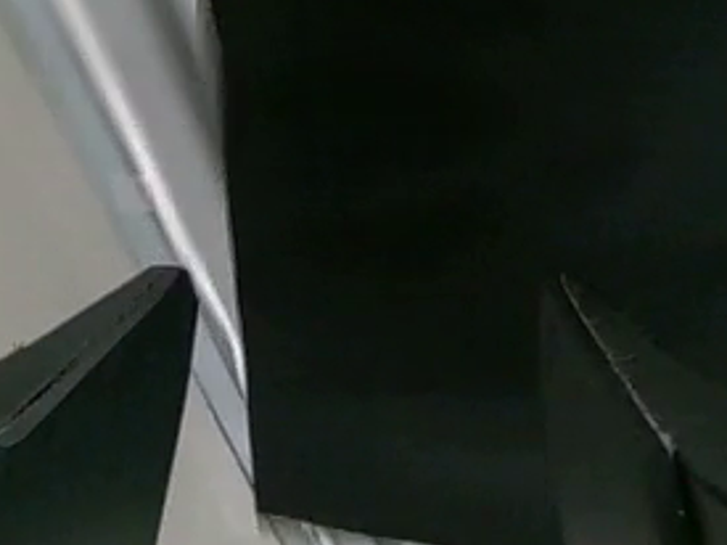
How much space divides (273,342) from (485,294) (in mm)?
48

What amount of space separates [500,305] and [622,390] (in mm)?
113

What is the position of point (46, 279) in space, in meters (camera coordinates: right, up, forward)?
(-0.069, -0.001, 0.229)

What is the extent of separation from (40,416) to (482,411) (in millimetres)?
150

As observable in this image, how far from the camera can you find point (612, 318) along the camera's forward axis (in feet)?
0.397

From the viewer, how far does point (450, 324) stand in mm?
216

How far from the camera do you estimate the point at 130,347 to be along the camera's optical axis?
120 millimetres

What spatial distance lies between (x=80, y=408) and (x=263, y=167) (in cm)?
9.6

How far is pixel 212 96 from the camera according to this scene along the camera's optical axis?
0.188 metres

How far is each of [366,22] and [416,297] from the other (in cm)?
6.3

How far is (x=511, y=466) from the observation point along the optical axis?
24.5 centimetres

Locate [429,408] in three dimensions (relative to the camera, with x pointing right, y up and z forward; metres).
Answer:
(0.015, -0.030, 0.235)

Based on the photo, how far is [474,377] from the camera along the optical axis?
0.226 m

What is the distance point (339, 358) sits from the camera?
22.7 centimetres

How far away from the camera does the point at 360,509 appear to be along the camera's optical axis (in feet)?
0.866

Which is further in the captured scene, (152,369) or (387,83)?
(387,83)

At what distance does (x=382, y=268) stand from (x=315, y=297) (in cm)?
1.7

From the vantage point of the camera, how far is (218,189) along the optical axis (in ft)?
0.672

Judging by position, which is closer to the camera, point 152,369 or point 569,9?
point 152,369

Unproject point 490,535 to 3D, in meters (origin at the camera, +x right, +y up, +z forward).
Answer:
(0.032, -0.064, 0.262)

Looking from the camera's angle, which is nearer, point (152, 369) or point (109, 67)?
point (152, 369)
